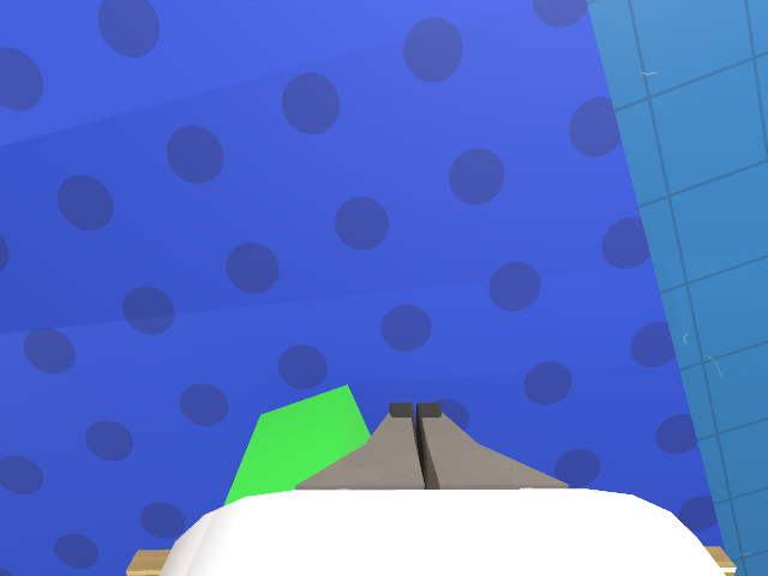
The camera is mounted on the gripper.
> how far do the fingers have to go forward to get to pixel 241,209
about 4.3 centimeters
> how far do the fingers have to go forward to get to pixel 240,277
about 4.3 centimeters
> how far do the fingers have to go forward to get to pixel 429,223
about 4.3 centimeters
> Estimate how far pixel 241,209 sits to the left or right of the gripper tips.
left by 5.7 centimeters
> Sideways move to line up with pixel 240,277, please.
left by 6.0 centimeters
